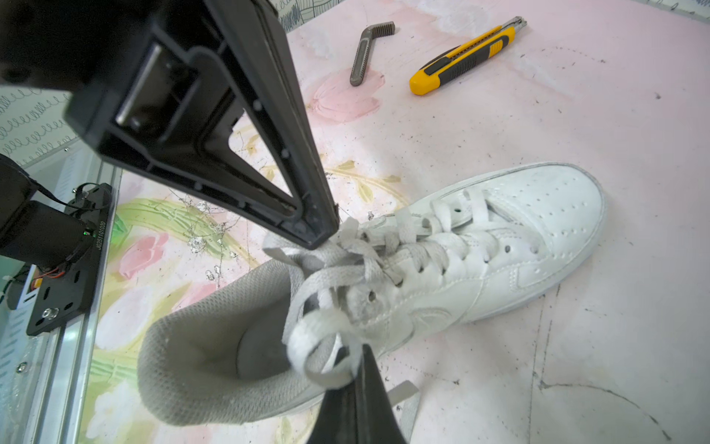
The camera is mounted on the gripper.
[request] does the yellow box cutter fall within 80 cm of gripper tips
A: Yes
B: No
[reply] A
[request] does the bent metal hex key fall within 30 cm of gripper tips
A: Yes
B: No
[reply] B
